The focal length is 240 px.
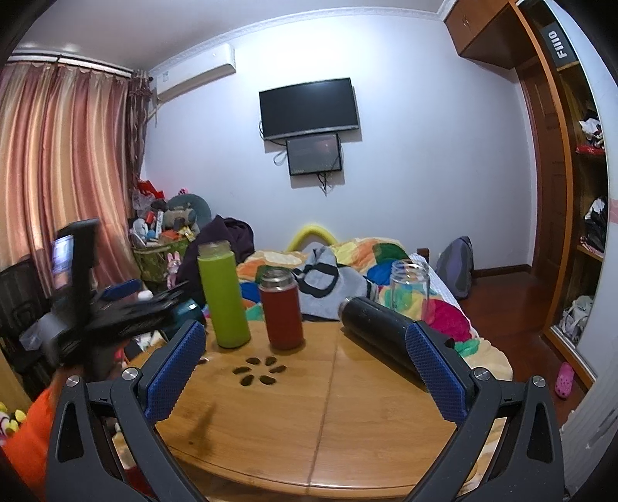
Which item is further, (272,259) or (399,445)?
(272,259)

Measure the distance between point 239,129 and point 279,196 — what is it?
27.45 inches

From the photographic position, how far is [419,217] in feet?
5.713

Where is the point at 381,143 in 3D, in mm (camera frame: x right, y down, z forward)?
(599, -876, 1626)

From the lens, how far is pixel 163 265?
5.571 ft

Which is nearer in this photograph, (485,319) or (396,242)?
(396,242)

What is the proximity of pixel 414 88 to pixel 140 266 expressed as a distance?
276.4 centimetres

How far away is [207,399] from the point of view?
0.257m

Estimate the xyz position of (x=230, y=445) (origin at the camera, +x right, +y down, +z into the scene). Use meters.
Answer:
(-0.078, 0.200, 0.186)

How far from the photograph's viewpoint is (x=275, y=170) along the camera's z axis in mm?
1834

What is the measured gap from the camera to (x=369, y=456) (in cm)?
16.4

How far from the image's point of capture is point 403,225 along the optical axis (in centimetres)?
178.7

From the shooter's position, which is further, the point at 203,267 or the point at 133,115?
the point at 133,115

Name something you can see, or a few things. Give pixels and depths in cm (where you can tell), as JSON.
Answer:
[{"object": "black bottle", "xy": [382, 336], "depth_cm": 30.9}, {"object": "colourful quilt", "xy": [357, 255], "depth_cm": 104.0}, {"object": "clear glass jar", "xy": [410, 284]}, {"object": "teal cup", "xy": [187, 311], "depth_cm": 41.3}, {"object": "table", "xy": [309, 417], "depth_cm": 22.7}]

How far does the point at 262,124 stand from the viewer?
66.05 inches

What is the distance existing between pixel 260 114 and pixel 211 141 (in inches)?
19.57

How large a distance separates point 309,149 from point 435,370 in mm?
1814

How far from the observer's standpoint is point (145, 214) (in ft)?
6.111
